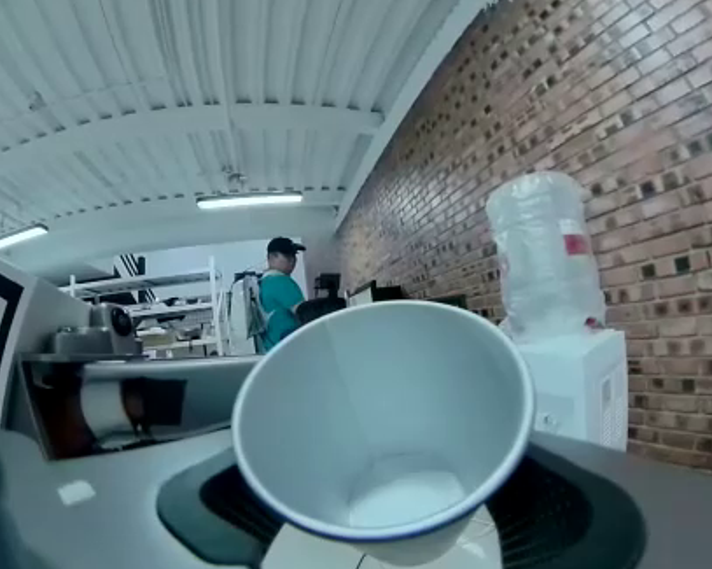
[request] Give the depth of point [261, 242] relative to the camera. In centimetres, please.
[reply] 387 centimetres
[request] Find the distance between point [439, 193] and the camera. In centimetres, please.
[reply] 148 centimetres
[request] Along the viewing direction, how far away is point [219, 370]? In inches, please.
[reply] 4 inches
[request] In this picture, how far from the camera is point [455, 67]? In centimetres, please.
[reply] 117 centimetres
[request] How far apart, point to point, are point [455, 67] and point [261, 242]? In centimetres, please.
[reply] 336 centimetres
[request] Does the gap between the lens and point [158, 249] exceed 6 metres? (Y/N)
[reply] N
